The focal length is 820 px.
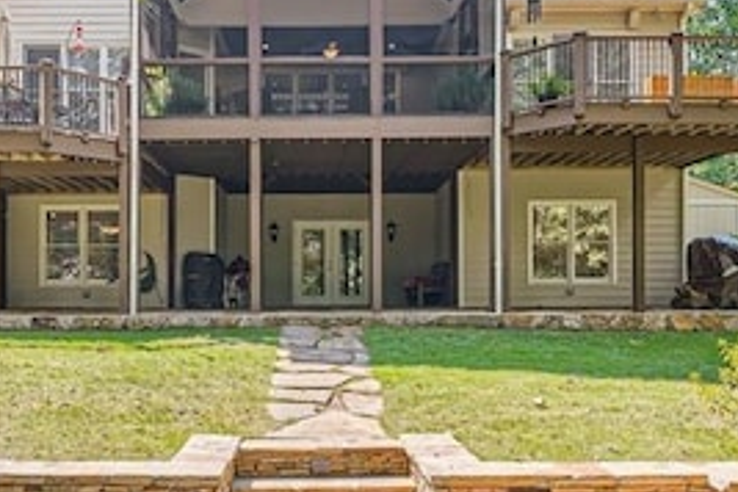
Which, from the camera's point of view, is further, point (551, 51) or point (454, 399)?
point (551, 51)

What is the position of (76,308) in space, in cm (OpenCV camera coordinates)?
(-527, 105, 1483)

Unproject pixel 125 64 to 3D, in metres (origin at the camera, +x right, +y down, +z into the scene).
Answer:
(-3.75, -2.80, 12.19)

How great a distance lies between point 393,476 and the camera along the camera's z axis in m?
5.87

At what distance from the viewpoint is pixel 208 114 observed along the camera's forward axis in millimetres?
12539

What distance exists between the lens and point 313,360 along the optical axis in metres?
9.03

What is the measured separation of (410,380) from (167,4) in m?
8.93

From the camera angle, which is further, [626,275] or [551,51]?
[626,275]

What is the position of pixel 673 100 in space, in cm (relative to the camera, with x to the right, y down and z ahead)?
(415, -204, 1139)

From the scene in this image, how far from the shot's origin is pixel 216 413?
683 cm

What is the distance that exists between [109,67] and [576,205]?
29.0 feet

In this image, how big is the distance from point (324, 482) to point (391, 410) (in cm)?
145

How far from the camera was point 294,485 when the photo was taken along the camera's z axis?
562cm

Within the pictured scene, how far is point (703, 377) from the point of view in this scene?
28.8ft

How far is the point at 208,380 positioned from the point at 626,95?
282 inches

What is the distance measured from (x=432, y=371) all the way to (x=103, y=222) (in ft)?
29.2

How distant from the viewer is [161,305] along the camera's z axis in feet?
47.9

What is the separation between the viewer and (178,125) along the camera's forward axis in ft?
39.2

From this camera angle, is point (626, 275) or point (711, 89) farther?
point (626, 275)

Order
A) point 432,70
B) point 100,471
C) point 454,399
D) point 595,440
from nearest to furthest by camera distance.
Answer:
point 100,471 < point 595,440 < point 454,399 < point 432,70

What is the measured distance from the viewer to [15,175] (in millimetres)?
12956

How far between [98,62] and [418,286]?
7.07m

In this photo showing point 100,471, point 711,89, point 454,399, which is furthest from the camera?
point 711,89
